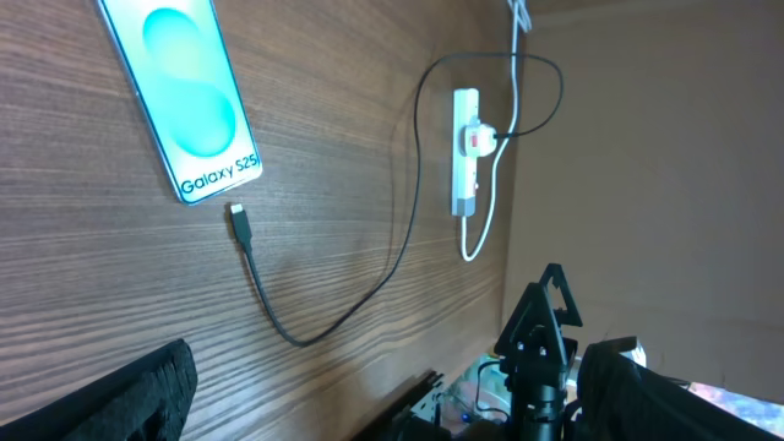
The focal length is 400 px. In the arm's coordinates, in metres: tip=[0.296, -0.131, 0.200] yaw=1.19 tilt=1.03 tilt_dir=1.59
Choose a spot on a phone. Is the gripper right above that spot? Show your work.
Phone: pixel (164, 32)
Going straight down, the gripper lands at: (54, 255)
Gap right in the picture ≈ 0.061 m
Gap up in the picture ≈ 0.131 m
Picture right, in the arm's axes = (cos(yaw), sin(yaw)) = (cos(1.19), sin(1.19)) = (0.372, 0.928)
Picture up, in the arm's axes = (-sin(yaw), cos(yaw)) = (-0.928, 0.372)
Move = gap right · picture right + gap up · picture up = 0.061 · (0.372, 0.928) + 0.131 · (-0.928, 0.372) = (-0.099, 0.105) m
Goal = tip + move = (0.296, -0.131) + (-0.099, 0.105) = (0.197, -0.026) m
Length of the move = √((-0.099)² + 0.105²) = 0.144 m
Lined up (within 0.02 m)? 0.144 ≥ 0.02, so no
